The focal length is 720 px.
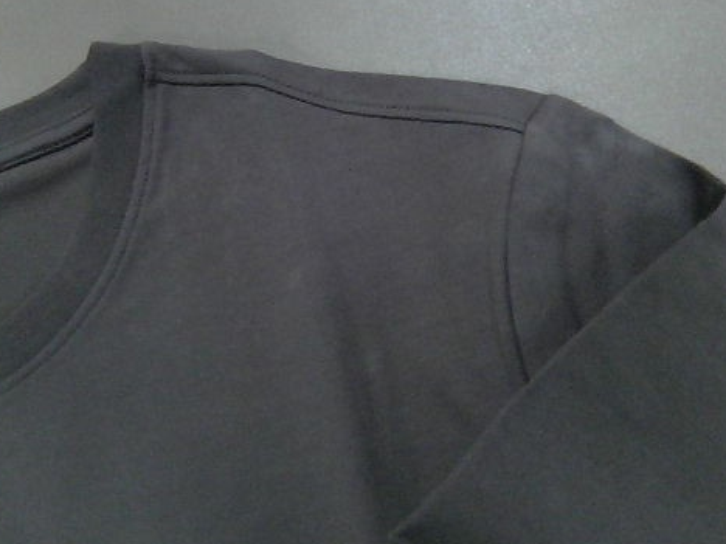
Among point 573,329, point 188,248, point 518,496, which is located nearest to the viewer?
point 518,496

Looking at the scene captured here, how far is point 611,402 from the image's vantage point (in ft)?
0.633

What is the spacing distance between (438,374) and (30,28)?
0.191 metres

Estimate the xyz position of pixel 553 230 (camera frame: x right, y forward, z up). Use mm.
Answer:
(56, 213, 12)

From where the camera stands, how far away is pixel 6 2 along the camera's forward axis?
0.840ft

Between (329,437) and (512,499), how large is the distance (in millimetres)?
53

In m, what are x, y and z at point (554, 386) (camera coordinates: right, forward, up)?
(0.050, 0.194, -0.030)

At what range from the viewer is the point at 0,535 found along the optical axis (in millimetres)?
213

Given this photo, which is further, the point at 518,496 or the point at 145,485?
the point at 145,485

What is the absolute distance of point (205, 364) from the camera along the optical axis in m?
0.217

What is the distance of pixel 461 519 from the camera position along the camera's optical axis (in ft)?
0.597

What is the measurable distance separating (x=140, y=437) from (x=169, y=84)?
0.116 meters

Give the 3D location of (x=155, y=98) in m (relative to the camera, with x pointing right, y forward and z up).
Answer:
(-0.070, 0.238, 0.059)

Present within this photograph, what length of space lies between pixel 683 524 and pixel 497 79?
0.136 meters

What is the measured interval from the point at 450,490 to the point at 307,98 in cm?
12.7

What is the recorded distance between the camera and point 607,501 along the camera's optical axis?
186 millimetres

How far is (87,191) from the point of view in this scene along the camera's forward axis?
0.234 m

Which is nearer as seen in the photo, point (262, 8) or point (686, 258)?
point (686, 258)

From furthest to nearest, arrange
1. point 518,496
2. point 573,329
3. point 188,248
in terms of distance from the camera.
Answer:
point 188,248 > point 573,329 > point 518,496

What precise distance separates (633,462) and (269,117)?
146 mm

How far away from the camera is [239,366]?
0.706 feet

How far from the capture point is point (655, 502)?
0.187 m

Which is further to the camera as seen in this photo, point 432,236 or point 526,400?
point 432,236
